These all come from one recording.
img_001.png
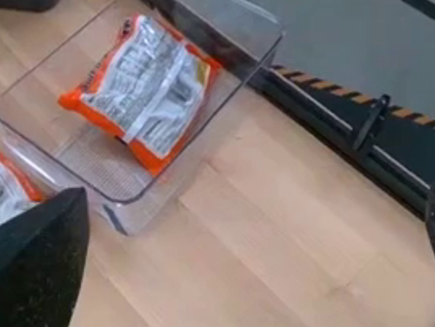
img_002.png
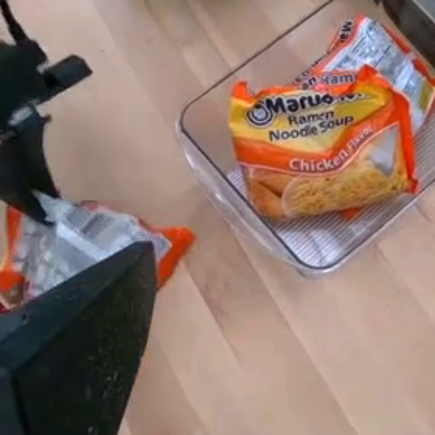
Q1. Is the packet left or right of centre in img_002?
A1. Right

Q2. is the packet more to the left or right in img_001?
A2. Left

